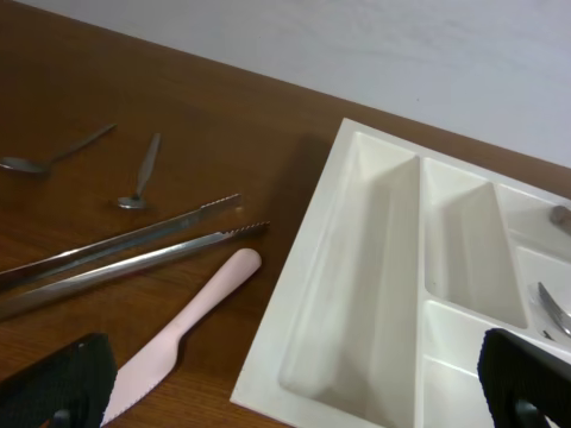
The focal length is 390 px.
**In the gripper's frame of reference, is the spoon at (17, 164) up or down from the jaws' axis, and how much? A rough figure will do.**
In the tool frame, the vertical correction needed to align with the spoon at (17, 164) is 0.03 meters down.

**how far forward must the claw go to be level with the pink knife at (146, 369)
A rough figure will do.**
Ignoring sideways offset, the pink knife at (146, 369) is ahead of the fingertips along the gripper's pointing direction by 0.09 meters.

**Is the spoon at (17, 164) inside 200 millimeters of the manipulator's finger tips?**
No

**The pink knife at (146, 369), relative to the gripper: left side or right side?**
For alignment with the pink knife at (146, 369), the direction of travel is left.

